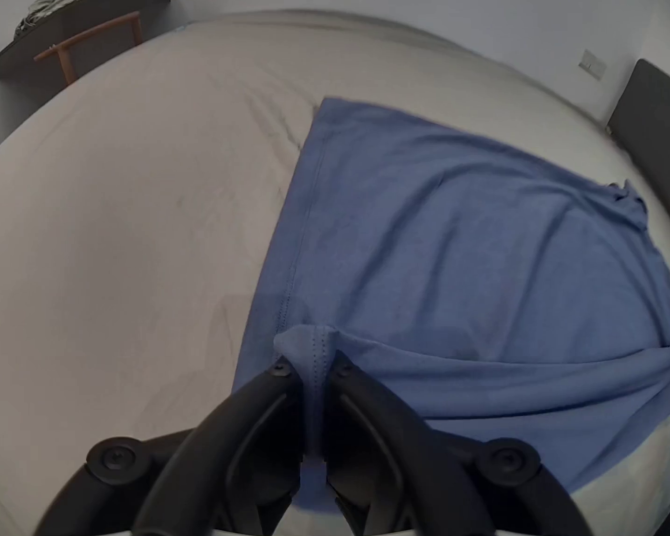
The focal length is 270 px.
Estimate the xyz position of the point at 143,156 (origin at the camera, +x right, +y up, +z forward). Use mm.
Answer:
(-184, 104, 194)

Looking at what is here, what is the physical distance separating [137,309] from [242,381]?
0.08 m

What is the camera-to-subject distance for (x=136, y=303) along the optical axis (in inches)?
5.15

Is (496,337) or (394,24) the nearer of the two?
(496,337)

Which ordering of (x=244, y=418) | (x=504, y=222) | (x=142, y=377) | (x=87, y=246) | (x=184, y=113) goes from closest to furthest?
(x=244, y=418)
(x=142, y=377)
(x=87, y=246)
(x=504, y=222)
(x=184, y=113)

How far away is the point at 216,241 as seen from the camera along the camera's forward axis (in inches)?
6.33

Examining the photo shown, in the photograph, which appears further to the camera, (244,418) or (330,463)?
(330,463)

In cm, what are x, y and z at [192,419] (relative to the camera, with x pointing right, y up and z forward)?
(-6.9, -7.9, 10.7)

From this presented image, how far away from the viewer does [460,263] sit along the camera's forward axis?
179 millimetres

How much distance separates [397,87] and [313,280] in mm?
351

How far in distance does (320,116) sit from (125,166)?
0.21 m

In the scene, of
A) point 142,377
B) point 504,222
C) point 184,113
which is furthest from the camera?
point 184,113

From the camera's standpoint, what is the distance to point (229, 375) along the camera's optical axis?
0.12 meters

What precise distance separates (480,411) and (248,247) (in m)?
0.18

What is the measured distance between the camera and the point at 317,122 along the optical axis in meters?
0.25

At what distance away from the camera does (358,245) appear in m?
0.17

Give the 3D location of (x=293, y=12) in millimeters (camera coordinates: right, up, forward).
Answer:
(-140, 971, 682)

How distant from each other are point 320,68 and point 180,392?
0.45m

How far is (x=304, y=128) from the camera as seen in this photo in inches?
9.41

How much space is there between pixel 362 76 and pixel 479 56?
80.8cm

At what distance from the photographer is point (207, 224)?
0.546 ft

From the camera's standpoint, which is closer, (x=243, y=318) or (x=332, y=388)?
(x=332, y=388)

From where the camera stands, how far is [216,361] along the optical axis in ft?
0.41
